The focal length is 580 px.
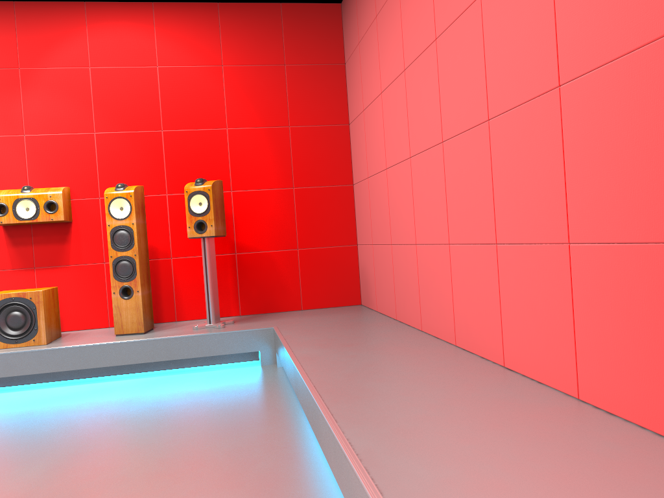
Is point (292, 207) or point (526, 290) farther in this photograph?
point (292, 207)

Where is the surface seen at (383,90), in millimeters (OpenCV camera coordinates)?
(334, -1028, 3728)

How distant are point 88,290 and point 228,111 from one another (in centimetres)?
176

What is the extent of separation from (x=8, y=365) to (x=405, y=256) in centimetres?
255

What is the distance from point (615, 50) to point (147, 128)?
3.67 metres

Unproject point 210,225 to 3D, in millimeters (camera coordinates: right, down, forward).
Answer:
(-845, -165, 3998)

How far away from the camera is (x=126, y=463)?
2.23 metres

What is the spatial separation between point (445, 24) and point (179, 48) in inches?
101

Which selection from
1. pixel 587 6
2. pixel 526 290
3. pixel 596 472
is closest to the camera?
pixel 596 472

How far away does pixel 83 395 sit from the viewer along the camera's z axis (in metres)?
3.36

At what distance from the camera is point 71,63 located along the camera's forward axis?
4366 millimetres

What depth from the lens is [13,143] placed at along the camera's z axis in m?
4.30

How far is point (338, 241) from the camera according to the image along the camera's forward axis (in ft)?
15.6

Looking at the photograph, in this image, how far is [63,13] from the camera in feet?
14.3

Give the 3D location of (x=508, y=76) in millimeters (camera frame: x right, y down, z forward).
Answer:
(654, -640, 2130)

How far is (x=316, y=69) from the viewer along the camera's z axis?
4709 millimetres

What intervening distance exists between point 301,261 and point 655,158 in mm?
3437

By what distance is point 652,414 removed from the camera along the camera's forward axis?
1.51 meters

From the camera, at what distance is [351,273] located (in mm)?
4770

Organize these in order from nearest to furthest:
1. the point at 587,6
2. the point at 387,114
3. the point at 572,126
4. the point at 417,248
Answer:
the point at 587,6
the point at 572,126
the point at 417,248
the point at 387,114

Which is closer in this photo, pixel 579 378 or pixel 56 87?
pixel 579 378

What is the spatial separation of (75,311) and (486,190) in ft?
11.0

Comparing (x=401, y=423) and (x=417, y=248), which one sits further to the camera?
(x=417, y=248)
